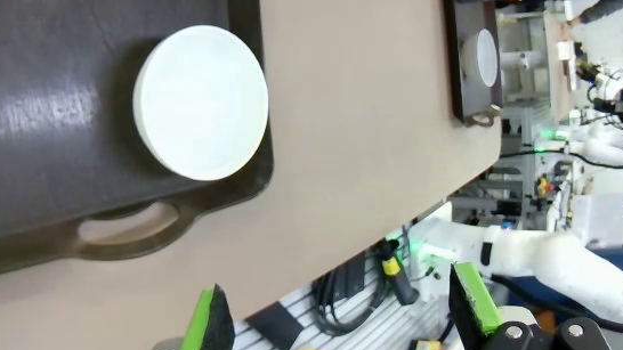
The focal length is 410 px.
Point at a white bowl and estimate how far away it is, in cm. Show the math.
Location: (200, 92)
Edges: (200, 25), (200, 179)
Span in pixels = 179 − 25 = 154 px
Actual span ≈ 11.0 cm
Depth = focal length × actual span ÷ span in pixels = 410 × 11.0 ÷ 154 = 29.3 cm
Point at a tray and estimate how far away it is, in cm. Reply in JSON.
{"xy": [63, 10], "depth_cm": 25.0}
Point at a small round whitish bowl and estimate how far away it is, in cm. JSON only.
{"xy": [478, 55], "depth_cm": 75.9}
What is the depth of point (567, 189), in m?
2.399
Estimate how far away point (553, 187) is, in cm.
223.7
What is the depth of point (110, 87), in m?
0.282
